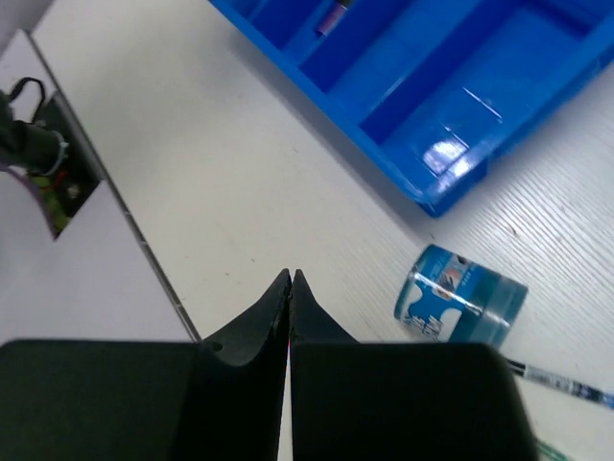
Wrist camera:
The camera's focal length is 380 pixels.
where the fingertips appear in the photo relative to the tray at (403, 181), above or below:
below
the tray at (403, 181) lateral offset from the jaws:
right 2.7 in
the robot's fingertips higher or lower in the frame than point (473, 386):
higher
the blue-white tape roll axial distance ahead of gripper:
1.4 in
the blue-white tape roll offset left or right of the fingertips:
right 4.1 in
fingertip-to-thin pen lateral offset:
right 7.3 in
